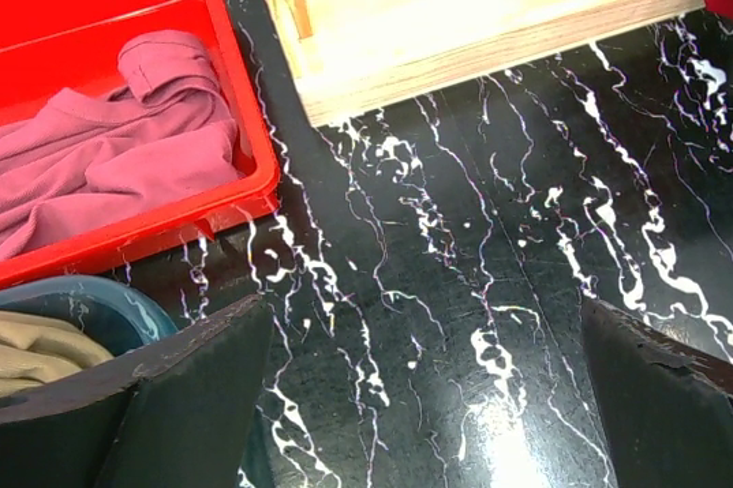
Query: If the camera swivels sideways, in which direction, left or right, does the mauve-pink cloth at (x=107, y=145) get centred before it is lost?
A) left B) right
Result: A)
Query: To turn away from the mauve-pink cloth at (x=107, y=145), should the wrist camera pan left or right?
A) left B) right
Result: B)
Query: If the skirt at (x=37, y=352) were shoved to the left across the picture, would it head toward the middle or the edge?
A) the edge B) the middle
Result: A)
